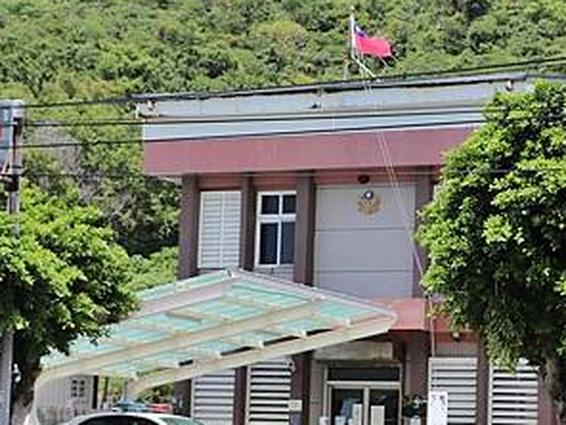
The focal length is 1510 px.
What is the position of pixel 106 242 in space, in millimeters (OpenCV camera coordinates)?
(-3107, 524, 26988)

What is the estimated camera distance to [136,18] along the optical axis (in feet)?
188

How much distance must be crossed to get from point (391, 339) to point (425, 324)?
115 centimetres

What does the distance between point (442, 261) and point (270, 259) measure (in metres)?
13.2

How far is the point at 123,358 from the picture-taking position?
32.7 meters

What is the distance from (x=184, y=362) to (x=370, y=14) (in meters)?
19.7

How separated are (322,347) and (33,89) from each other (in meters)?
23.9

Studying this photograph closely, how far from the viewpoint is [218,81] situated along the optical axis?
52615mm

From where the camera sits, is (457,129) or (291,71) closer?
(457,129)

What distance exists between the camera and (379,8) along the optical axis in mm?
50997

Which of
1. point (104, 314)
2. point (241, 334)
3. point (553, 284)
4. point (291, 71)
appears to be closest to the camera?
point (553, 284)

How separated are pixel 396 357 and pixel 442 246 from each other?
11563 millimetres

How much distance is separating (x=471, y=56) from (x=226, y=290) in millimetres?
20322

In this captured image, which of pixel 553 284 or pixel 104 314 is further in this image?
pixel 104 314

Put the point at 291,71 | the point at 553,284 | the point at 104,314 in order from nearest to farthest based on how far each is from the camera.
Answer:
1. the point at 553,284
2. the point at 104,314
3. the point at 291,71

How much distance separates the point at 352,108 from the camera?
1343 inches

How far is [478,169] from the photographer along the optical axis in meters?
22.2

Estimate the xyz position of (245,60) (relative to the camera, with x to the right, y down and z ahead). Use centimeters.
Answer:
(-130, -535, 5363)

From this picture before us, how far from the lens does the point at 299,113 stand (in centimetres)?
3464

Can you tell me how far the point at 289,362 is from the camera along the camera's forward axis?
1371 inches

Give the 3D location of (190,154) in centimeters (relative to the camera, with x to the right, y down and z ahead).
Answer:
(-215, -136, 3563)

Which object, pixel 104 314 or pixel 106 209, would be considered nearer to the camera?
pixel 104 314

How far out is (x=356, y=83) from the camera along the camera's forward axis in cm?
2963
